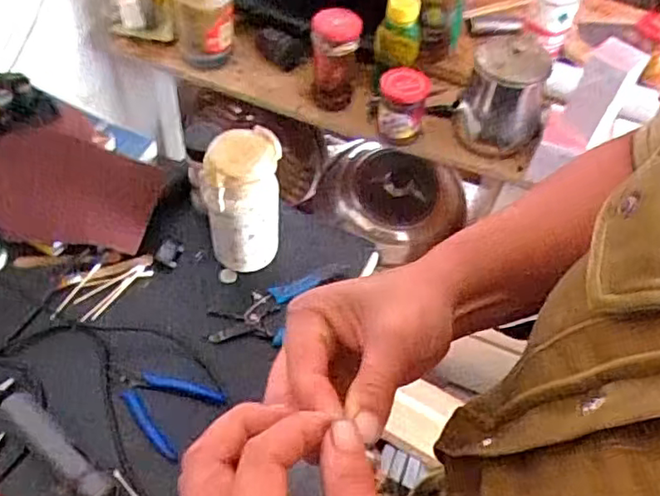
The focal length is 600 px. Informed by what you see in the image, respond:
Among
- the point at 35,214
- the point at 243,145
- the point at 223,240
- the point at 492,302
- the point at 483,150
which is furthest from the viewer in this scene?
the point at 483,150

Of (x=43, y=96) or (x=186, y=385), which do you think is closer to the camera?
(x=186, y=385)

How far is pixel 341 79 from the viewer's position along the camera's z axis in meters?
0.951

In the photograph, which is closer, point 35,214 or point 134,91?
point 35,214

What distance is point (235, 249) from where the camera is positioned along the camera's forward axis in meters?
0.724

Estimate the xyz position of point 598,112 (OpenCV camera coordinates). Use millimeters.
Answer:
(426, -215, 955)

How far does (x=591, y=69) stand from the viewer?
2.864ft

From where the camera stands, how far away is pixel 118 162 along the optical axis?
2.690ft

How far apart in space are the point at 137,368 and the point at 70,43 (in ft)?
2.477

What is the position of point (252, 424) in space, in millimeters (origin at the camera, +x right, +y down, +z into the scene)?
(-32, 73, 249)

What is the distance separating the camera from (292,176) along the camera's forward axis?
1592 mm

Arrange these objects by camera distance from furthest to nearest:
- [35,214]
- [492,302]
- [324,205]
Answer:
[324,205] → [35,214] → [492,302]

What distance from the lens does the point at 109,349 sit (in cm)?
67.6

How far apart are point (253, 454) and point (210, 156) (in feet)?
1.482

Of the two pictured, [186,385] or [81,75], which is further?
[81,75]

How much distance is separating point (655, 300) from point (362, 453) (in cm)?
12.5

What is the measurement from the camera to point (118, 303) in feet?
2.327

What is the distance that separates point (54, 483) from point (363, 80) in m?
0.704

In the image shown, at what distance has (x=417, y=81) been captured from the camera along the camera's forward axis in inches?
34.76

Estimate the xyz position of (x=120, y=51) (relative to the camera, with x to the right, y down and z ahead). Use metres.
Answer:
(-0.394, -0.371, 1.134)

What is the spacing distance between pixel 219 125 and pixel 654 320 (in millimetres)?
1510

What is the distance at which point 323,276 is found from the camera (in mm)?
749

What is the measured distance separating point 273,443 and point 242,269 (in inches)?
20.95
